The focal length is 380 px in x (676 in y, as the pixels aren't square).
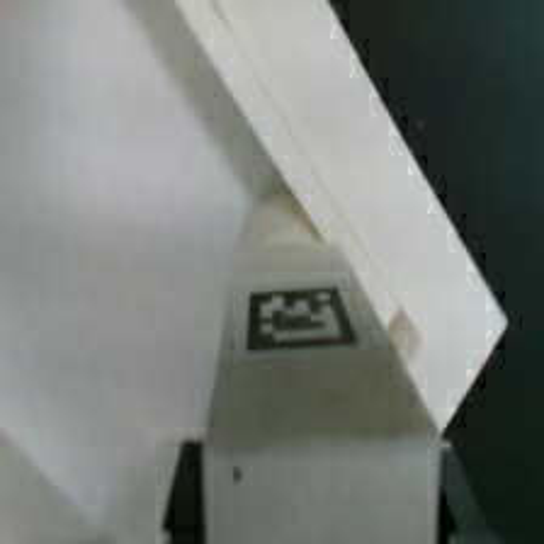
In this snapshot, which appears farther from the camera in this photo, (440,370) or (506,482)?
(506,482)

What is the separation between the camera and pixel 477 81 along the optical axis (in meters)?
0.136

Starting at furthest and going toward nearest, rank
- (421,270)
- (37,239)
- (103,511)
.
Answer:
1. (103,511)
2. (37,239)
3. (421,270)

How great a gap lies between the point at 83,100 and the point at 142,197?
2.6 centimetres

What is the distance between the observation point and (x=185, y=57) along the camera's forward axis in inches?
5.08

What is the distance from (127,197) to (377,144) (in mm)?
87

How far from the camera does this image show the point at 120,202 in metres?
0.138

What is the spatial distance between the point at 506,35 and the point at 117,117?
135 mm

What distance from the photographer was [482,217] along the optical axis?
146mm

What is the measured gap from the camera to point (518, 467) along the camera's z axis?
0.561ft

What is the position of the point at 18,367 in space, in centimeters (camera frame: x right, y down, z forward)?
(-10.0, 2.2, 15.0)

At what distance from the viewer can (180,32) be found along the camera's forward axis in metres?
0.127

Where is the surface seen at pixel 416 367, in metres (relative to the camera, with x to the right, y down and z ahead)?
(0.046, 0.019, 0.126)

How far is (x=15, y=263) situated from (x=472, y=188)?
6.68 inches

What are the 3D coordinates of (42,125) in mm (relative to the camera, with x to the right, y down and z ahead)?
(-80, -28, 132)

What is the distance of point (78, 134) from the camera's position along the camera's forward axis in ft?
0.436

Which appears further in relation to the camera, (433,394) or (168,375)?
(168,375)

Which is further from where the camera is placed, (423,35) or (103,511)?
(103,511)

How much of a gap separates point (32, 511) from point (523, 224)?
21.0 cm

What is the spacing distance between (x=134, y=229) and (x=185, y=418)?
0.048 meters

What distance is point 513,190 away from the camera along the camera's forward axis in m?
0.144

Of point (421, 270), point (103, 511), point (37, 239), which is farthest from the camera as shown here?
point (103, 511)

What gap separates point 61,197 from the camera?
137 mm
